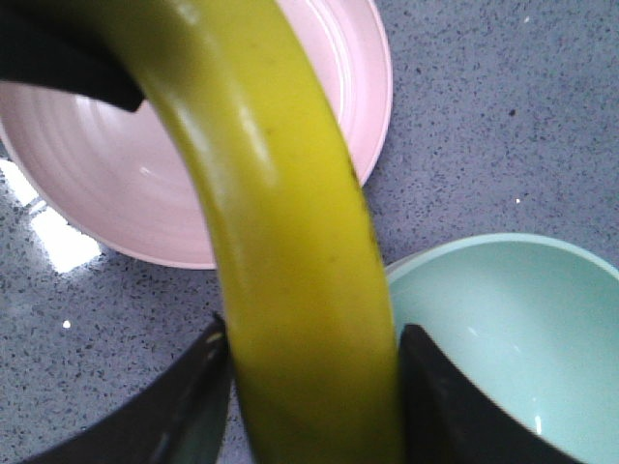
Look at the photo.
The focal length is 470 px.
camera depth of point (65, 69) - 8.5cm
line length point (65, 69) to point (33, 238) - 18.4cm
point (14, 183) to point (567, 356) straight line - 30.5cm
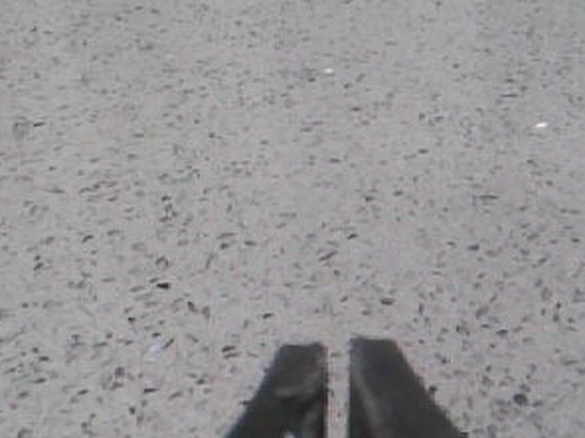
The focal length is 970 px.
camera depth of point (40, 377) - 18.2cm
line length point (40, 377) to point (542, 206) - 11.4cm
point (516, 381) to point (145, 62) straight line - 15.2cm
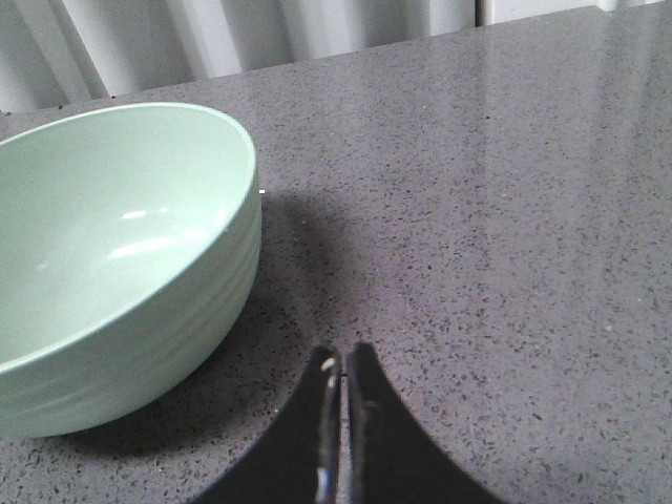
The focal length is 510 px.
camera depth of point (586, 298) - 26.8cm
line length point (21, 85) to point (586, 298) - 62.4cm
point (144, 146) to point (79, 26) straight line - 31.9cm
